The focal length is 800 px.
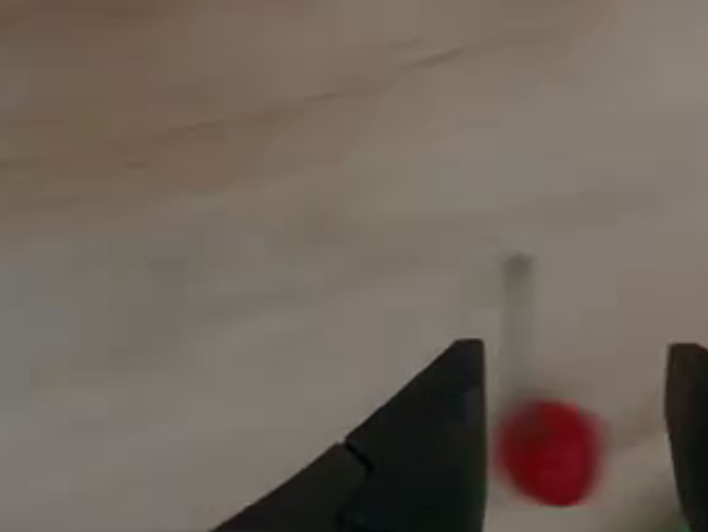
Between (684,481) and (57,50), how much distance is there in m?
0.120

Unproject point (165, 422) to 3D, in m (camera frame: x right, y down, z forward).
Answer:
(-0.036, 0.031, 0.166)

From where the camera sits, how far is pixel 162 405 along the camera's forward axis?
165 millimetres

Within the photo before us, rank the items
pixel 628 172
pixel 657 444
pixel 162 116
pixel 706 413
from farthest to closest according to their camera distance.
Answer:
pixel 657 444, pixel 628 172, pixel 162 116, pixel 706 413

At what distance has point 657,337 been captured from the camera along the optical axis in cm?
19.6

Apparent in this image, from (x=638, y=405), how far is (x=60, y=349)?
0.444 feet

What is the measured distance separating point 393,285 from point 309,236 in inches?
0.84

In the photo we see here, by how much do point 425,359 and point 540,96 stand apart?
6.4cm

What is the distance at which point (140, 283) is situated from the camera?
0.515 feet

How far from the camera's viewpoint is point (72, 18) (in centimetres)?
14.2

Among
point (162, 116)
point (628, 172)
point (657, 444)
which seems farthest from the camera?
point (657, 444)

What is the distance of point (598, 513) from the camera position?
20.5 cm

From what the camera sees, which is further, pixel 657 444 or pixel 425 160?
pixel 657 444

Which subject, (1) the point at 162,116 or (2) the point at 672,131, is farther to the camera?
(2) the point at 672,131

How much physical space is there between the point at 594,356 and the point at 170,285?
10.1 cm

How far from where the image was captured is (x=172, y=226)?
0.512 ft

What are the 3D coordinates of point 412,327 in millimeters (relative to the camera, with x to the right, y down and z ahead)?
(13, 13, 175)

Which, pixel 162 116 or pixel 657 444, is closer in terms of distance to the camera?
pixel 162 116

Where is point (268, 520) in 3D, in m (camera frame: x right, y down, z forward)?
(-0.006, 0.019, 0.063)

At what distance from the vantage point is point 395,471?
69 millimetres

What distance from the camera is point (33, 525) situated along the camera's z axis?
0.164 meters

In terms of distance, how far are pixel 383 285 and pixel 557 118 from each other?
5.3 centimetres

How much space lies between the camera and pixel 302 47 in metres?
0.153
